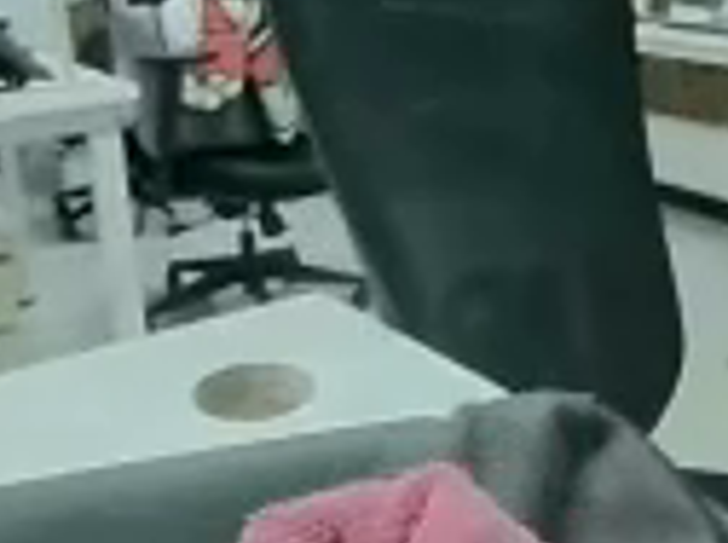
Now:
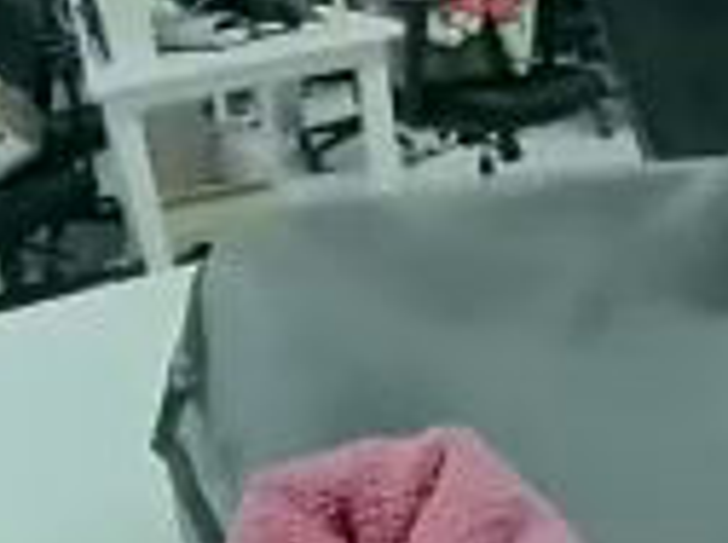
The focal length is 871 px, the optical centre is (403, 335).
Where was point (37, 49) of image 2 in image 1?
out of view
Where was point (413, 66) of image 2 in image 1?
[163, 131]
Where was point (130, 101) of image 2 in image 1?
out of view
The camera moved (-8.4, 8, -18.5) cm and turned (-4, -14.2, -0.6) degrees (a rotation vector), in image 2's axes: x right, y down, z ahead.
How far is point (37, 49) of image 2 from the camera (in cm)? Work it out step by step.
Match in image 1: out of view, so can't triangulate
Depth ~ 235.4 cm
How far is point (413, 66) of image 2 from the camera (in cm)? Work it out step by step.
Match in image 1: (163, 131)
Lens distortion: too large to triangulate
Depth ~ 236.7 cm
